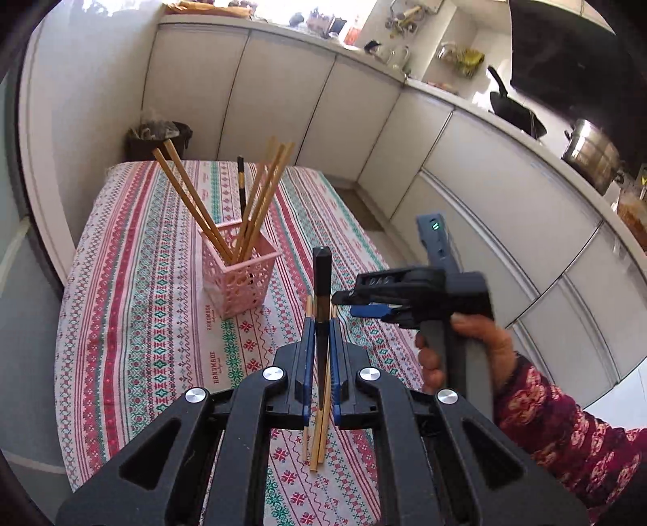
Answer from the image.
Please report the distance between the lens and the spot at 237,68. Tell me briefly.
Looking through the camera, the spot at 237,68 is about 29.5 inches away.
Checking: how far is the spot at 300,121 from my camera right now? Tell me briefly.
The camera is separated from the spot at 300,121 by 41.1 inches.
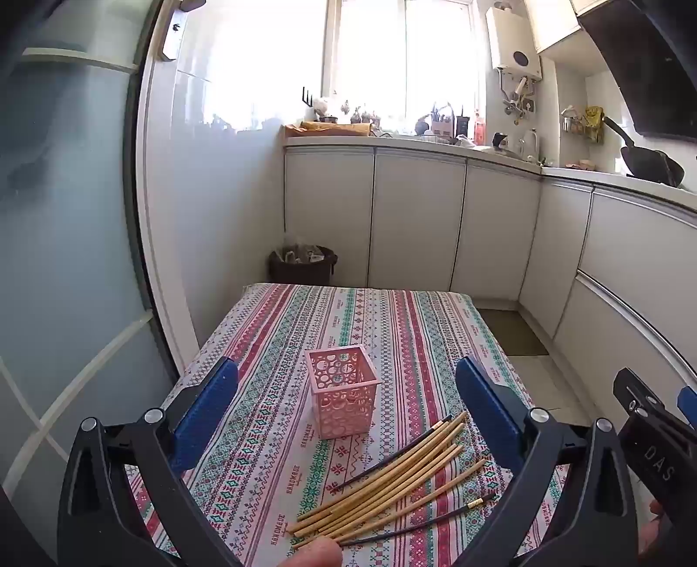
Please report the distance between the lens and the spot at 221,401. Tell me briefly.
Looking through the camera, the spot at 221,401 is about 3.5 inches away.
Checking: how far is the spot at 402,56 from my camera right now? Tell me briefly.
The camera is separated from the spot at 402,56 by 52.4 inches.
